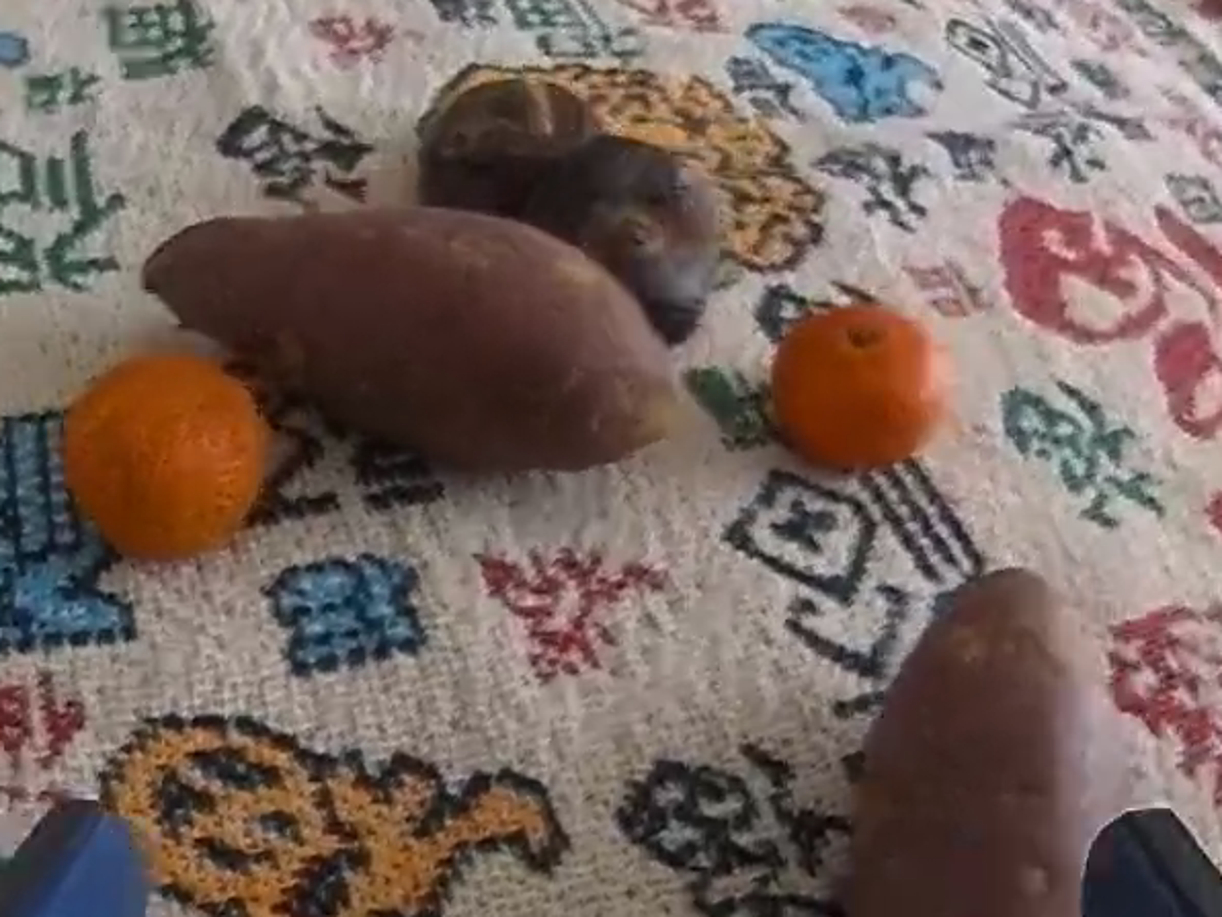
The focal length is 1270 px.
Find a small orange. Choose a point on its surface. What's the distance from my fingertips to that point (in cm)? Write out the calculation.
Where the fingertips would meet: pixel (602, 795), depth ≈ 13.1 cm
Small orange: pixel (171, 437), depth ≈ 17.7 cm
Ahead = object depth - fingertip depth = 17.7 - 13.1 = 4.6 cm
Right of the fingertips ≈ -6.3 cm
Down from the fingertips ≈ -3.9 cm
Distance = √(ahead² + right² + down²) = √(4.6² + (-6.3)² + (-3.9)²) = 8.7 cm
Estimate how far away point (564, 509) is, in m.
0.213
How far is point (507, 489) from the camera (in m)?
0.214
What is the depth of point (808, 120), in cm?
32.9
